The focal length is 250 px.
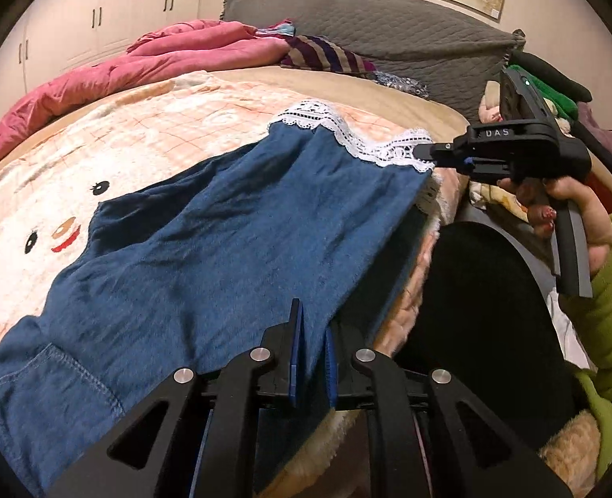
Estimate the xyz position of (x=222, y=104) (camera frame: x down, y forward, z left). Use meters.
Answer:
(-0.274, 0.392, 0.160)

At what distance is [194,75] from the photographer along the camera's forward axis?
19.95 inches

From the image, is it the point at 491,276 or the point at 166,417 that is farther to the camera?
the point at 491,276

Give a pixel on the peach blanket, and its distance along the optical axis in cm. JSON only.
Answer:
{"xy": [158, 125], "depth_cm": 31.7}

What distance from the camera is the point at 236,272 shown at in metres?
0.143

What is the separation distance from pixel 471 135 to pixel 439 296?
0.487 feet

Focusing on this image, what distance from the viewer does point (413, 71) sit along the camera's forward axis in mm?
928

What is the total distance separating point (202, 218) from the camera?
0.157 metres

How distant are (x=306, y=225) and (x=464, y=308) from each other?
158 mm

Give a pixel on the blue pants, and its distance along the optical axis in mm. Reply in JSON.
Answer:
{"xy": [214, 241], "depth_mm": 152}

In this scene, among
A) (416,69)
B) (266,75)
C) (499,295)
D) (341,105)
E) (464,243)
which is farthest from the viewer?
(416,69)

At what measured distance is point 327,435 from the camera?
115 millimetres

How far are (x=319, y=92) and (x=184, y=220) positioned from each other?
1.838 feet

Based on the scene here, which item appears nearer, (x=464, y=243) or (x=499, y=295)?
(x=499, y=295)

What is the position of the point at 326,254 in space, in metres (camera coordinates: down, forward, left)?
(0.003, 0.147, -0.012)

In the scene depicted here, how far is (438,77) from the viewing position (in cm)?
87.7

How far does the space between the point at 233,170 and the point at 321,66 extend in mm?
1018

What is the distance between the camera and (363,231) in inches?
6.29

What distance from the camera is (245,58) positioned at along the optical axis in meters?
0.761
